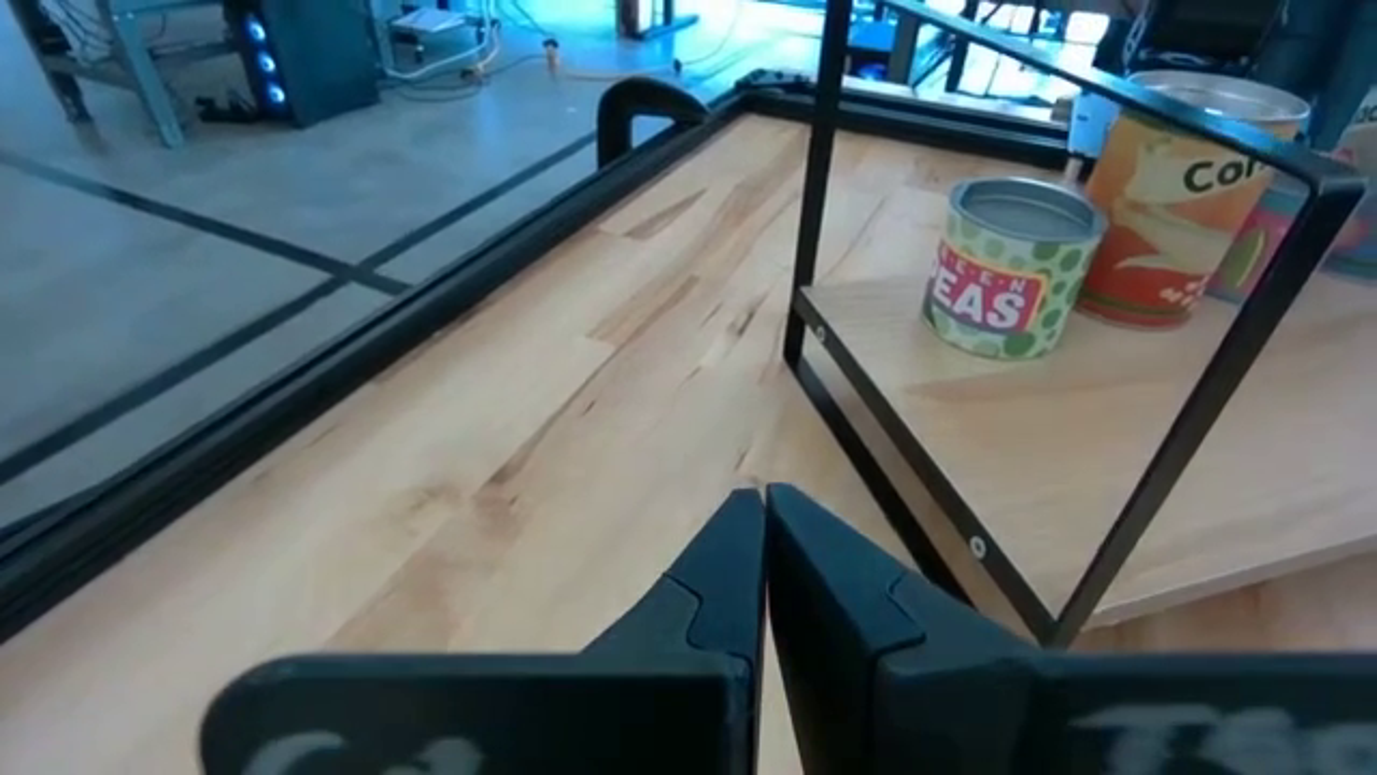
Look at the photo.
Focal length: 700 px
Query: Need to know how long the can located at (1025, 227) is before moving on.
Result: around 8.1 centimeters
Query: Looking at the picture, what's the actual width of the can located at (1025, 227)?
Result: around 5.7 centimeters
